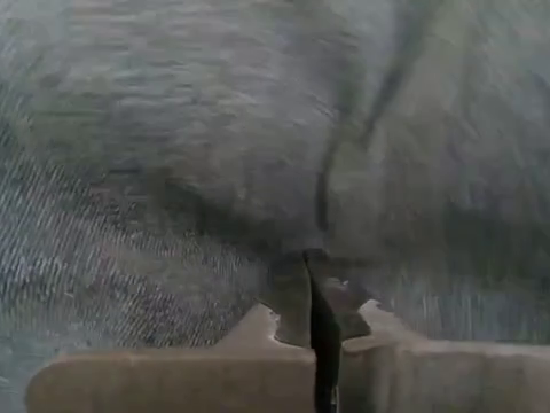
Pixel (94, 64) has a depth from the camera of 9 cm.
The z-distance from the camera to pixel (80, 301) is 9 cm.
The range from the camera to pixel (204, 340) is 10 cm.
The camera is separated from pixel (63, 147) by 9 cm.
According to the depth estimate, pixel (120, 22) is 9 cm from the camera.
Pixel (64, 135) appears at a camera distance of 9 cm.
